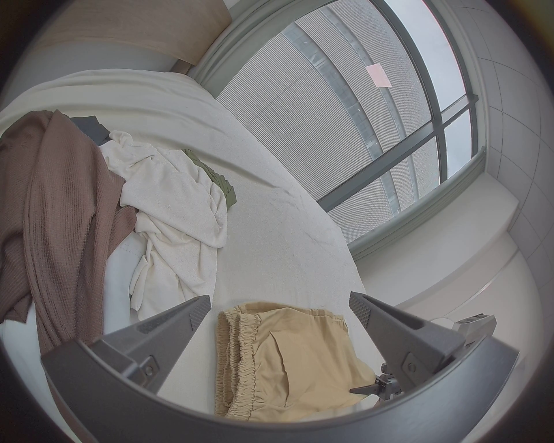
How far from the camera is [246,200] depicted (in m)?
0.417

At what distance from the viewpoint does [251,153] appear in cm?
65.1

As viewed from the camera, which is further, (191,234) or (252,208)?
(252,208)

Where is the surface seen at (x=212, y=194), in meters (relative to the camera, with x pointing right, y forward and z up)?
(-0.117, 0.261, 0.050)

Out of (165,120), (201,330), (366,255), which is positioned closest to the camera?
(201,330)

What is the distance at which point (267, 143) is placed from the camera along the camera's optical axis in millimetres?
1114

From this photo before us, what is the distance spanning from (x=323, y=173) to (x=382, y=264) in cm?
147.2

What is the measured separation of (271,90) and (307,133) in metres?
0.435

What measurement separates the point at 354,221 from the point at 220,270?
1692 millimetres

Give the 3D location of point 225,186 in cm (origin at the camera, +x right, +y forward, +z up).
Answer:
(-11.0, 31.1, 7.6)

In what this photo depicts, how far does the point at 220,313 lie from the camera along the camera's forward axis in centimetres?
17.5

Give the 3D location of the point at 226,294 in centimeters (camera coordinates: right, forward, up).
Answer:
(-8.0, 21.7, -11.7)

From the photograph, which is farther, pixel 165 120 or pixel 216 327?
pixel 165 120

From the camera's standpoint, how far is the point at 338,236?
1.280m

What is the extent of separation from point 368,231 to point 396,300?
963 mm

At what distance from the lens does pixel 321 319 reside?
33.2cm

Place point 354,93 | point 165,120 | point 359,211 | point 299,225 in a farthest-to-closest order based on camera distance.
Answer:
point 359,211 → point 354,93 → point 299,225 → point 165,120

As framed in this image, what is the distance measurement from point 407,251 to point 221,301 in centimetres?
226.5

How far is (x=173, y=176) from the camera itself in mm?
200

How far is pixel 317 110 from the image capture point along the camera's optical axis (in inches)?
38.21

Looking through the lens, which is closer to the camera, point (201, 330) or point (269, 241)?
point (201, 330)

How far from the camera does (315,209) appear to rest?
3.558ft

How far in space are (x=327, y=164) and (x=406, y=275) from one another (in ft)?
5.477
